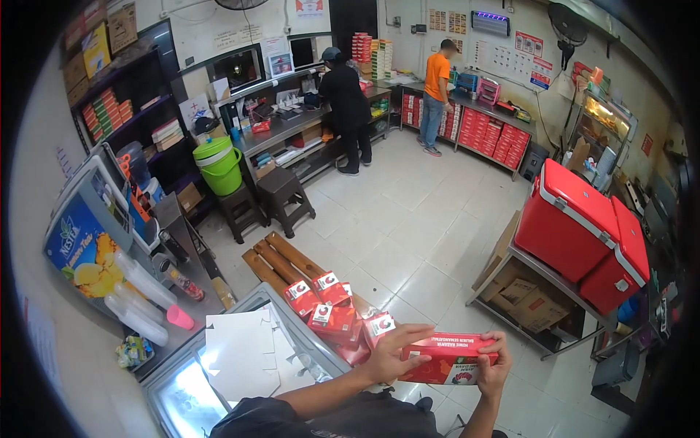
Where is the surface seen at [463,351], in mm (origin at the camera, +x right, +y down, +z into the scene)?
(192, 235, 302)

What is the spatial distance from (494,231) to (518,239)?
3.811 ft

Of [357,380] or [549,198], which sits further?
[549,198]

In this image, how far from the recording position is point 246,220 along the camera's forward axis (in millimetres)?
1999

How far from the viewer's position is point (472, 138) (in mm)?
2506

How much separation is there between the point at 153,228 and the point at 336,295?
3.820ft

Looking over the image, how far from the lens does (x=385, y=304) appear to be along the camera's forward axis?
1.566 metres

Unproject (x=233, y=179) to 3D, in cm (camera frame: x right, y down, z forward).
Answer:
(-95.7, -29.6, 160.9)

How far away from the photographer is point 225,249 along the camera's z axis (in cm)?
192.0

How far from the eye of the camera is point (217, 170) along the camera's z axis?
4.787ft

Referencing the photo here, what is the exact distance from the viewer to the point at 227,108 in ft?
5.715

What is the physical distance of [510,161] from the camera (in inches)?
87.71

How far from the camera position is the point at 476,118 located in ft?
7.670

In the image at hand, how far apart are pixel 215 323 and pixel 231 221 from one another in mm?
1442

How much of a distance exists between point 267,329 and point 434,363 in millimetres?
590

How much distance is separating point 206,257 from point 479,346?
2103 mm

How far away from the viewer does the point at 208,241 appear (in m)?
2.011

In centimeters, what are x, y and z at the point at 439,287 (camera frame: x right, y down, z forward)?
(68.2, 56.2, 160.0)

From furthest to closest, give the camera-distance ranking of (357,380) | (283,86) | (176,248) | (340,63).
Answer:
(283,86), (340,63), (176,248), (357,380)

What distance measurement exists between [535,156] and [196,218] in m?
4.108

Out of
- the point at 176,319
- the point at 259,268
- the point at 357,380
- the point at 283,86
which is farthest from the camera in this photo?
the point at 283,86

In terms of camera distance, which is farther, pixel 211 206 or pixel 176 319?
pixel 211 206
